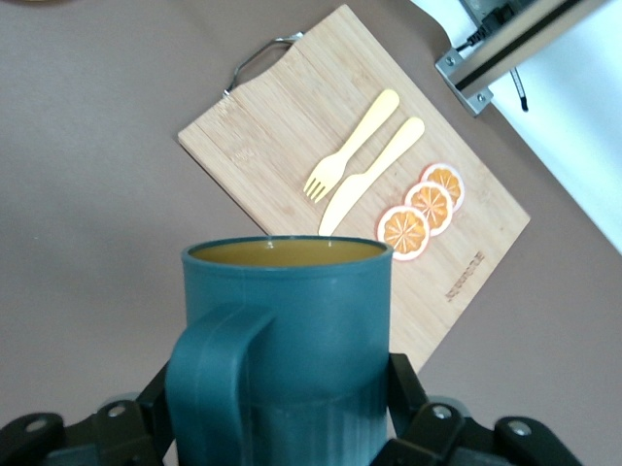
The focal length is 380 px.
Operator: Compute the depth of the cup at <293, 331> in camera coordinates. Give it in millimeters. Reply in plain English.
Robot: Its depth is about 108 mm.
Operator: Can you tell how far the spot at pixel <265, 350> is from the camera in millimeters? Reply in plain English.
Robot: Its depth is about 108 mm.
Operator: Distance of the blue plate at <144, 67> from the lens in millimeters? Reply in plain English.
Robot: No blue plate in view, so I can't say.
